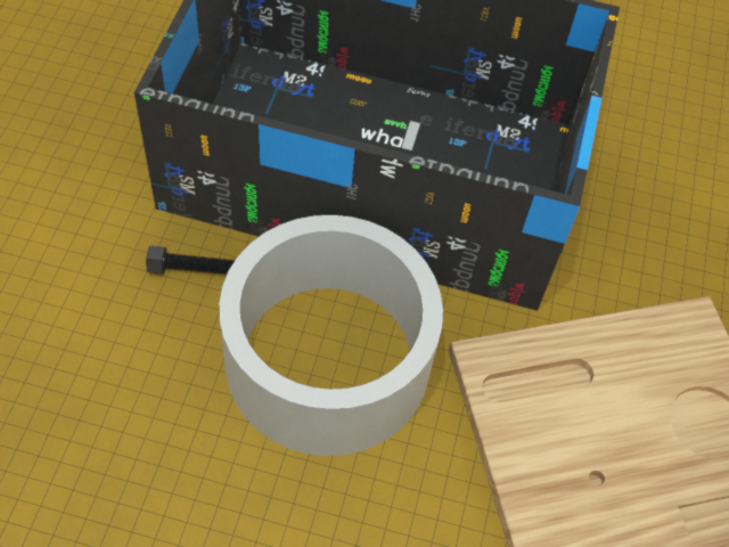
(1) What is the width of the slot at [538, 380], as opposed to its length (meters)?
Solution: about 0.014 m
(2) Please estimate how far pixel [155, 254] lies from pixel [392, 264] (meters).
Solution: about 0.112 m
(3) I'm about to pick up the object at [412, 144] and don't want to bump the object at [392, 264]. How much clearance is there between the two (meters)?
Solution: about 0.008 m
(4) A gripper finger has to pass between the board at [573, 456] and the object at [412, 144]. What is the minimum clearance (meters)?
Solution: about 0.013 m
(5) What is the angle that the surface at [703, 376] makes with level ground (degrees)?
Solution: about 0°
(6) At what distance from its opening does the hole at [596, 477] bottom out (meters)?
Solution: about 0.005 m
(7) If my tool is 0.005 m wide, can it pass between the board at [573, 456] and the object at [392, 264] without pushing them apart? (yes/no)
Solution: yes
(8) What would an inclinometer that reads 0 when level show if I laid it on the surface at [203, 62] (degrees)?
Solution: about 90°
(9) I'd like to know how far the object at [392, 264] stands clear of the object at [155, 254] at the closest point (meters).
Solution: about 0.011 m
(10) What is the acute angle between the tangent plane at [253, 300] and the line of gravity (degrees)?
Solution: about 0°
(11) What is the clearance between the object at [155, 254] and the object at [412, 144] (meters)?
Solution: about 0.019 m
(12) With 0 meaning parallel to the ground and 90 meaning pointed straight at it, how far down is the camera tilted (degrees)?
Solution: about 58°
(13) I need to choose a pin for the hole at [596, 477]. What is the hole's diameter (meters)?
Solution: about 0.007 m
